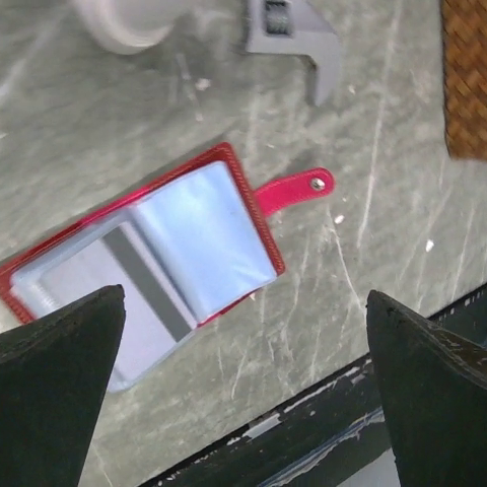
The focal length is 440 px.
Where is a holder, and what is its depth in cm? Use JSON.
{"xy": [209, 235], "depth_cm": 27.6}
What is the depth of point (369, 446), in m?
0.42
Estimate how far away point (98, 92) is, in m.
0.24
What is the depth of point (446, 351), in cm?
9.1
